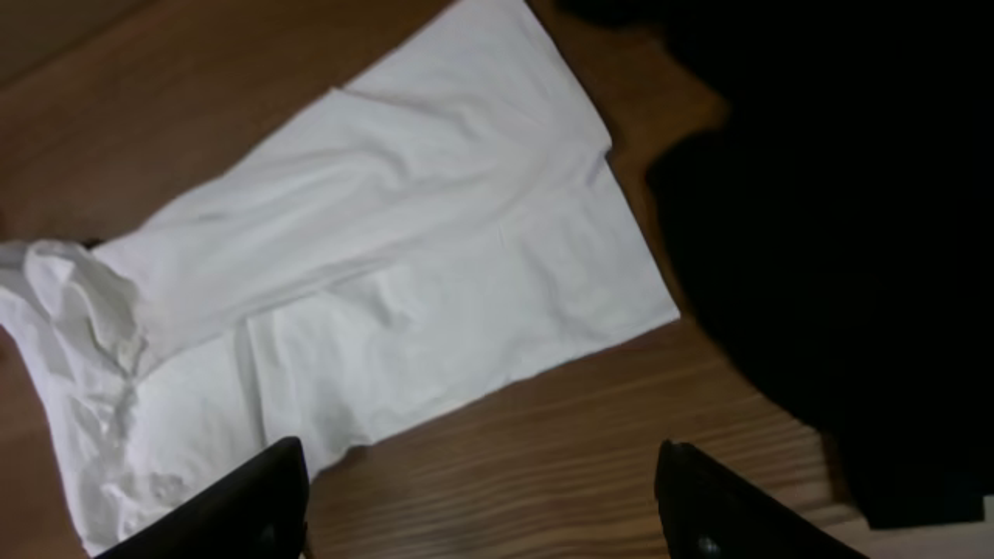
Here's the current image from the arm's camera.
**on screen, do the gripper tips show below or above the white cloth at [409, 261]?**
below

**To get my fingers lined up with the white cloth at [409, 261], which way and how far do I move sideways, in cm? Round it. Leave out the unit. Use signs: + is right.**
-8

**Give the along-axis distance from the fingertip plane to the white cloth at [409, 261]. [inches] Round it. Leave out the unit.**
14

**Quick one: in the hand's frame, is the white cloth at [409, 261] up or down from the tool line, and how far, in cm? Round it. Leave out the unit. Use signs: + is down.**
10

